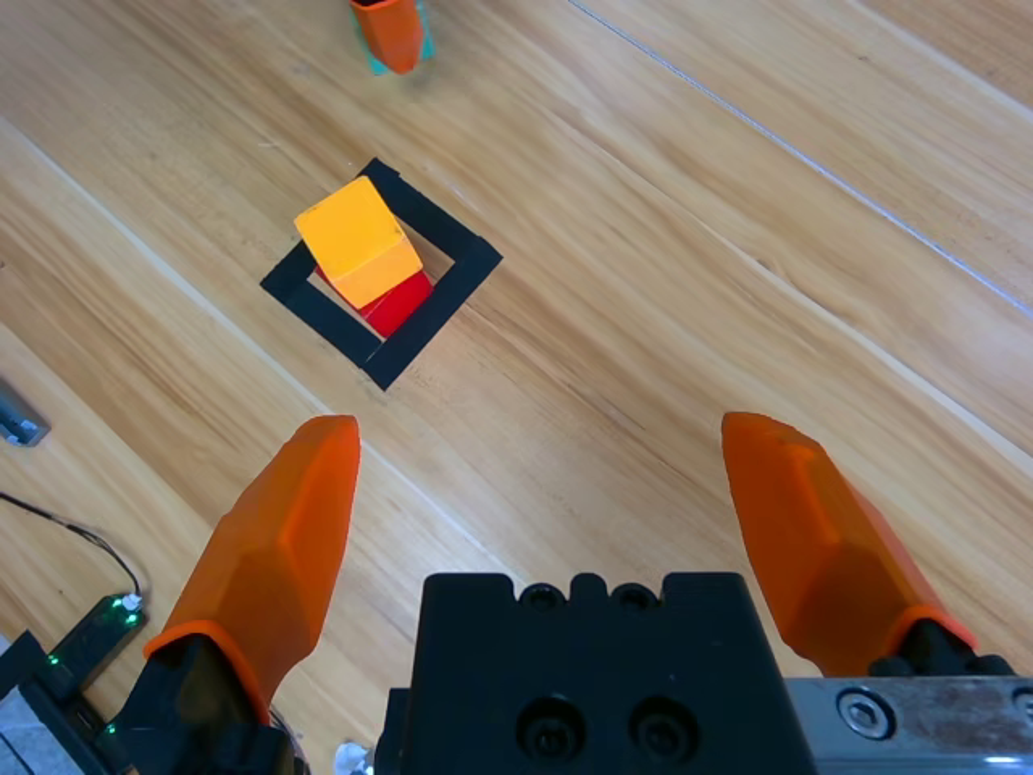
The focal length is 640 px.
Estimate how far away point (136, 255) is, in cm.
37.8
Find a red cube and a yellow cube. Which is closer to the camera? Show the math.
Red cube: pixel (396, 297), depth ≈ 32.7 cm
Yellow cube: pixel (359, 239), depth ≈ 28.3 cm
Depths: 28.3 < 32.7
Closer: yellow cube
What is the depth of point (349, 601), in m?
0.336
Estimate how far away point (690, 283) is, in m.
0.352
